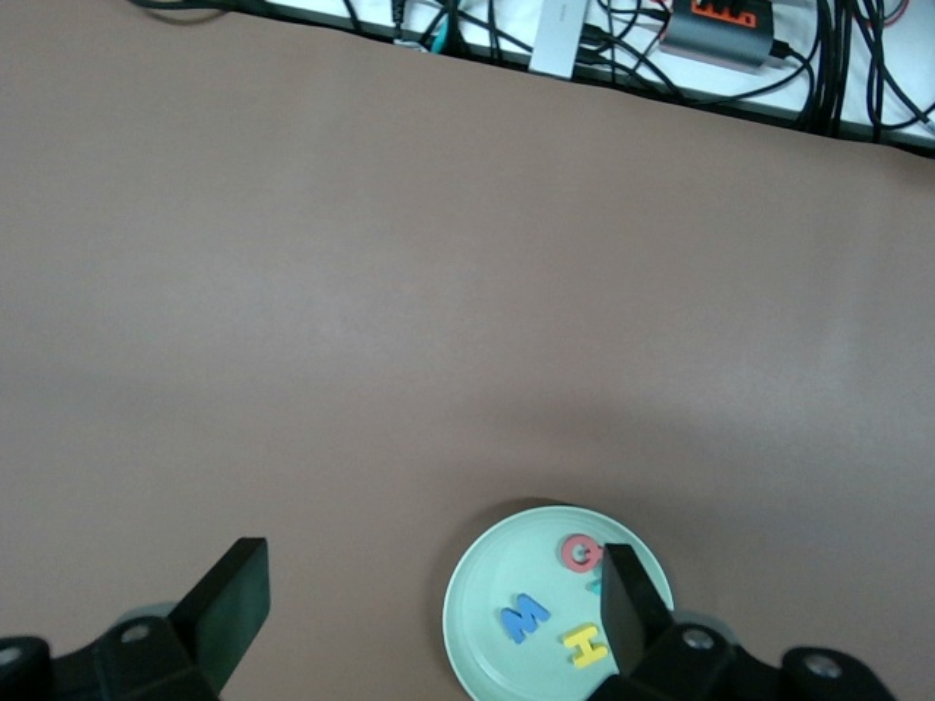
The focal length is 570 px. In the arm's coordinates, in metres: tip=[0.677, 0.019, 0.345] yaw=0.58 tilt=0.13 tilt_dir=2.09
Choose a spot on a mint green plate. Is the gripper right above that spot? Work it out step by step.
Mint green plate: at (514, 561)
Spot straight below the gripper: (459, 441)
Offset right in the picture: about 0.048 m
Offset up in the picture: about -0.108 m
Picture right, in the arm's axes = (cos(yaw), sin(yaw)) = (cos(0.58), sin(0.58)) = (0.836, 0.548)
Picture up, in the arm's axes = (-sin(yaw), cos(yaw)) = (-0.548, 0.836)
Move = offset right * picture right + offset up * picture up = 0.048 * (0.836, 0.548) + (-0.108) * (-0.548, 0.836) = (0.099, -0.064) m
Goal = tip + move = (0.677, 0.019) + (0.099, -0.064) = (0.776, -0.045) m
Length of the move = sqrt(0.099^2 + (-0.064)^2) = 0.118 m
Lined up (within 0.02 m)? 0.118 >= 0.02, so no
